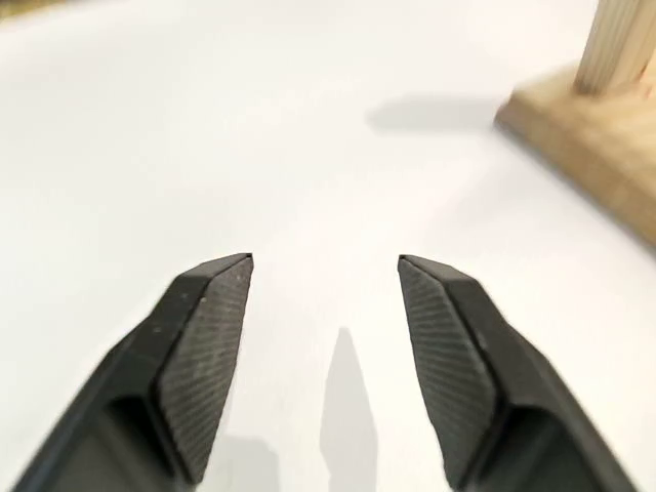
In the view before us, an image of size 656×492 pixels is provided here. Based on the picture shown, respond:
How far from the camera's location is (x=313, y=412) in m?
0.13

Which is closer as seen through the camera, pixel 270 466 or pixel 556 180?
pixel 270 466

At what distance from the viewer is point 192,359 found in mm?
62

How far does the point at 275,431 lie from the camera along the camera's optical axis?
0.12m

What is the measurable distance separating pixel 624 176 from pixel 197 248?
0.23 metres

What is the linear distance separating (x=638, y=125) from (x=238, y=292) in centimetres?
24.4

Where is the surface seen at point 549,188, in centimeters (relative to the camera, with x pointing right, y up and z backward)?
(13.1, 3.9, -18.2)

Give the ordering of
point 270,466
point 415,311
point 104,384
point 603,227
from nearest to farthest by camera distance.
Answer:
point 104,384 < point 415,311 < point 270,466 < point 603,227

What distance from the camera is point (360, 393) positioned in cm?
13.1

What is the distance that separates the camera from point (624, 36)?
0.557 ft

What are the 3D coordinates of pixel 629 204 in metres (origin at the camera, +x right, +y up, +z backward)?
(0.164, 0.027, -0.167)

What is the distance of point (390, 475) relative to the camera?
0.12 metres

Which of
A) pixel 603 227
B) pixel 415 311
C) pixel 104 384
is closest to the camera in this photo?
pixel 104 384

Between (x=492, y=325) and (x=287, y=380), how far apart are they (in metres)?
0.10

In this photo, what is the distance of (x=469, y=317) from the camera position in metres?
0.06

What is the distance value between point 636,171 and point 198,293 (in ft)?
0.73

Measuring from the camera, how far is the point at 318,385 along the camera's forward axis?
133mm

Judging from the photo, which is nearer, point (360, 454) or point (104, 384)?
point (104, 384)

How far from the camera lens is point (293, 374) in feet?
0.45

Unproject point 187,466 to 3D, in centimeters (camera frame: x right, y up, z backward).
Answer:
(-2.7, -4.1, -6.0)

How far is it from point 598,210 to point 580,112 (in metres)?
0.06

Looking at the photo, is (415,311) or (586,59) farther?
(586,59)

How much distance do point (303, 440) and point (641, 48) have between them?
28.6 centimetres
